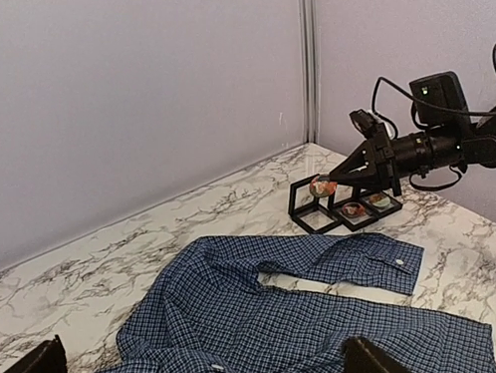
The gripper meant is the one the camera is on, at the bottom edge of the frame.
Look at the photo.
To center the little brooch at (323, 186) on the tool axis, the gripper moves 17.6 centimetres right and 10.8 centimetres down.
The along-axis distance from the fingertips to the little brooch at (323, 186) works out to 36.4 centimetres.
